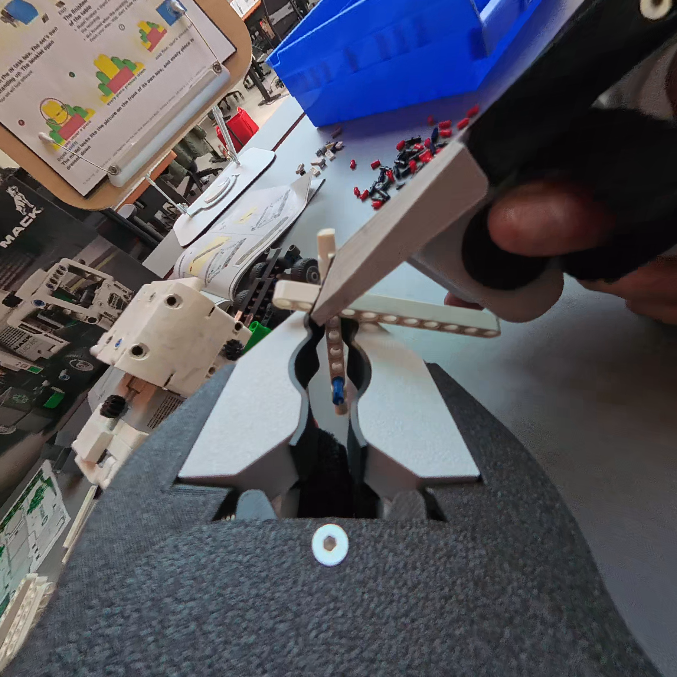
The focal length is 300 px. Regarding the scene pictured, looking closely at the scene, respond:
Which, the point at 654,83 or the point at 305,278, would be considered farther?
the point at 305,278

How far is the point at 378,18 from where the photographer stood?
27.8cm

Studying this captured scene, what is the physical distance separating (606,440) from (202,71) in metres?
0.56

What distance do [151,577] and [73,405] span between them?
473 millimetres

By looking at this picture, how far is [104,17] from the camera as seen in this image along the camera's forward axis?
36.6 cm

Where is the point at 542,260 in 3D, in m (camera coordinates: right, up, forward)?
(0.061, 0.023, 0.090)

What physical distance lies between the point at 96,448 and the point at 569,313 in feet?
0.84

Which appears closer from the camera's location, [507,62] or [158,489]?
[158,489]

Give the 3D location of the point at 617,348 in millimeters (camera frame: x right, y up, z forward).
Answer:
(122, -4, 132)

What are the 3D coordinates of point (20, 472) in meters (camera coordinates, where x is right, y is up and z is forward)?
(-0.395, -0.166, 0.368)

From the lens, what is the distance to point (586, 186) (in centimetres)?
7.4

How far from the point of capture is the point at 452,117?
0.29 meters

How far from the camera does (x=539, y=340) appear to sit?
0.15 meters

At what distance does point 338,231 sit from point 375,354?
22.0 cm

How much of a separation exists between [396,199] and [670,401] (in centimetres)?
13.1

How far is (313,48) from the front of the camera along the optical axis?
1.128 ft

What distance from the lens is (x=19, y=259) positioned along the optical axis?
1.067ft

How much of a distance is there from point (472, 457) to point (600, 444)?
0.09 m

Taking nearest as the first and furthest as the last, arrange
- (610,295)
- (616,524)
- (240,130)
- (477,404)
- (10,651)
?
1. (477,404)
2. (616,524)
3. (610,295)
4. (10,651)
5. (240,130)

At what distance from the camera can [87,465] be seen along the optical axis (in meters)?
0.16

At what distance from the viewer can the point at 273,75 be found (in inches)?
177.08

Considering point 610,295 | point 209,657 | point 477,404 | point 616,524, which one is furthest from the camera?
point 610,295
